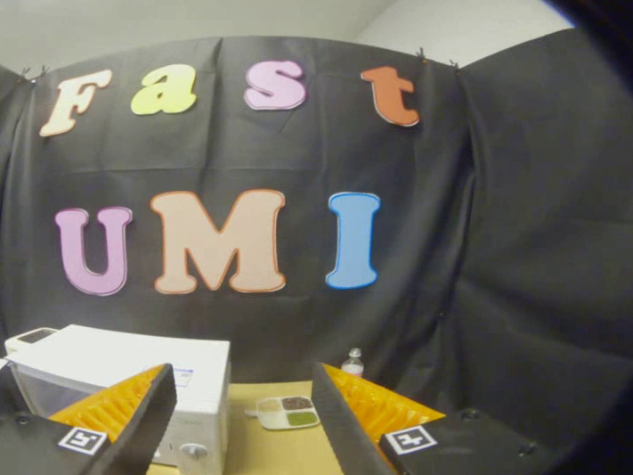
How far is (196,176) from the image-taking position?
0.713 meters

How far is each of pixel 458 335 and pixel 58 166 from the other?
1459 mm

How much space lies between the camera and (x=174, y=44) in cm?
69.8

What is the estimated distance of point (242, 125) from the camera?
74.4 centimetres

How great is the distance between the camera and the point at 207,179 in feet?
2.366

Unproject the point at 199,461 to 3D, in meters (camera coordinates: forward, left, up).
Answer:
(0.291, 0.153, -0.407)

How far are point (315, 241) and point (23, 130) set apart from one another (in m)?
1.163

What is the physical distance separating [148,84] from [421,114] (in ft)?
3.003

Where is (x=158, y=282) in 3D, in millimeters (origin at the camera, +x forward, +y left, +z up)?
(690, 432, -141)

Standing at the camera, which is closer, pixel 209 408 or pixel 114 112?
pixel 209 408

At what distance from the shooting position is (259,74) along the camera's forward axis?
759 mm

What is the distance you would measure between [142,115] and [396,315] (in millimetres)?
1054

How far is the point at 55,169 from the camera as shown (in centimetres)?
60.2

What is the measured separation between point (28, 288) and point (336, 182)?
1083mm

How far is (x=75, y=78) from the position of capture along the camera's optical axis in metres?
0.606

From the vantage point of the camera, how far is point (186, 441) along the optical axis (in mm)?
290

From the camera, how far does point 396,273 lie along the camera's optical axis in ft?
2.741

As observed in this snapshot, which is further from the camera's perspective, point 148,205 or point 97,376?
point 148,205

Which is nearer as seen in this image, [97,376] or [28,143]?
[97,376]

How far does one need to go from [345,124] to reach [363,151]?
0.348ft

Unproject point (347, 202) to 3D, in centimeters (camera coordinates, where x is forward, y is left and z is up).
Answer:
(79.9, -9.0, 11.0)
